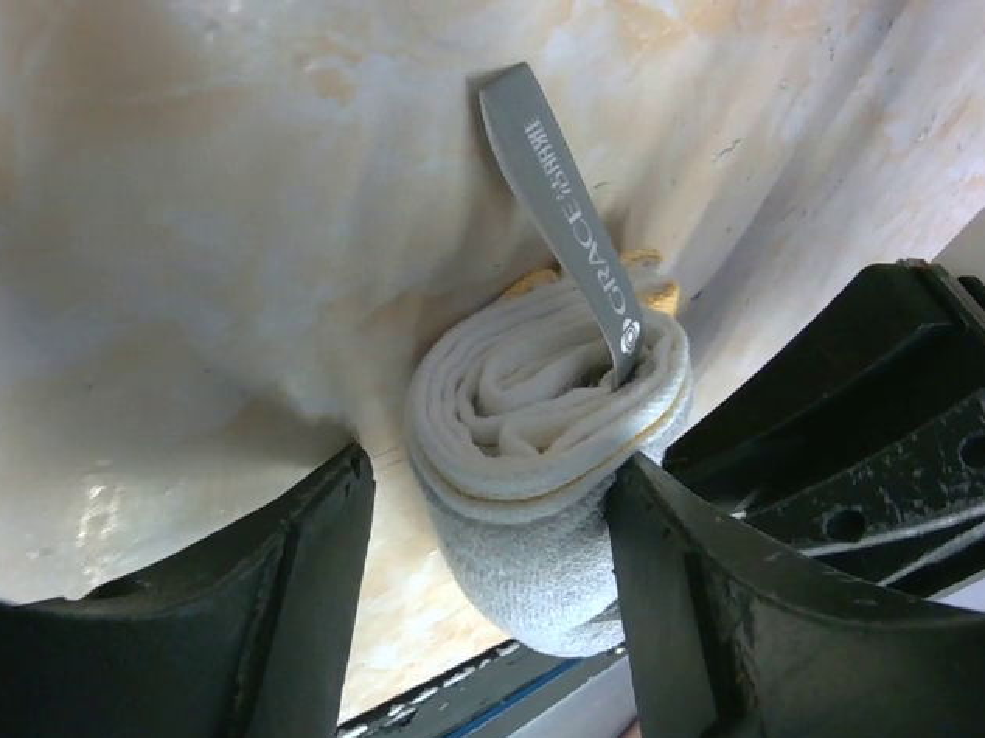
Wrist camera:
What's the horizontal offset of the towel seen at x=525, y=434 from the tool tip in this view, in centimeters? Right by 0.8 cm
